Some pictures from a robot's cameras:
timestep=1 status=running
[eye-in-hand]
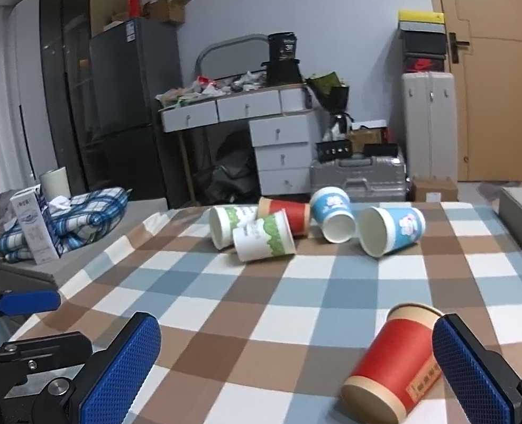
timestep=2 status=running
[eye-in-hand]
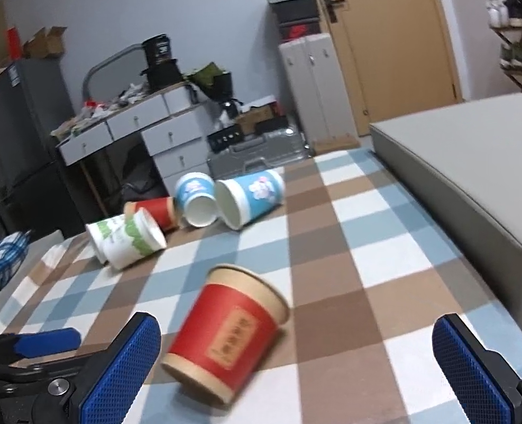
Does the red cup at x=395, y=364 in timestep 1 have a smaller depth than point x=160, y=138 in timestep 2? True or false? True
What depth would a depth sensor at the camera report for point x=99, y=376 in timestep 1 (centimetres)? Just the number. 7.3
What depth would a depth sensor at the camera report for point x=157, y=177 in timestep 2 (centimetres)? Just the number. 194.7
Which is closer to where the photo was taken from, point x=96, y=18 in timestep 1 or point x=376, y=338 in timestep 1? point x=376, y=338 in timestep 1
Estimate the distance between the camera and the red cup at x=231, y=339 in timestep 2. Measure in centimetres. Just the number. 18.8
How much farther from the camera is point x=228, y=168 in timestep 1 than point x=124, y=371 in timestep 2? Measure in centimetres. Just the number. 194.3
